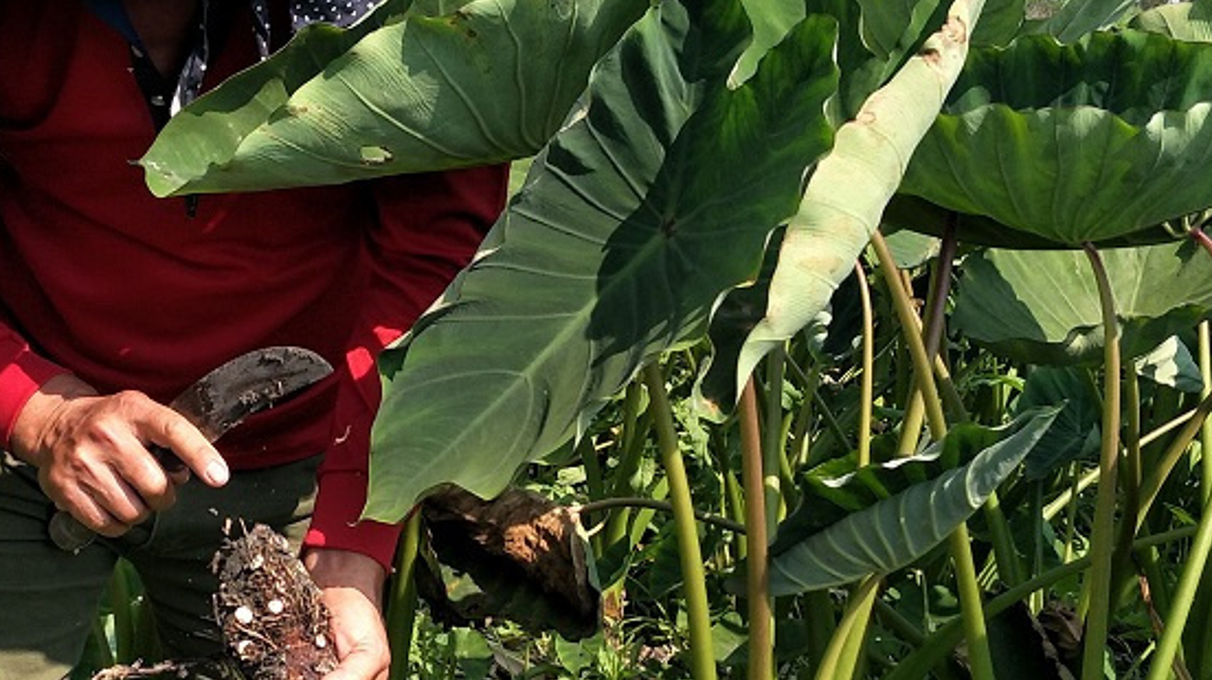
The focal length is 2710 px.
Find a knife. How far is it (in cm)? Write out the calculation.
Location: (222, 411)
Opposite edges: (51, 540), (304, 349)
Size in pixels = √((304 − 51)² + (540 − 349)²) = 317 px
Physical size ≈ 24.7 cm
Distance from the camera = focal length × physical size ÷ size in pixels = 2710 × 24.7 ÷ 317 = 211.2 cm
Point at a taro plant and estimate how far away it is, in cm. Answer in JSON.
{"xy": [602, 303], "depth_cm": 190.7}
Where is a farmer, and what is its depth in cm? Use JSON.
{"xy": [75, 286], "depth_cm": 228.1}
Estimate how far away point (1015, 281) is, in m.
2.528
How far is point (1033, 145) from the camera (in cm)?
195.1
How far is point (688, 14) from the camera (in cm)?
179.9
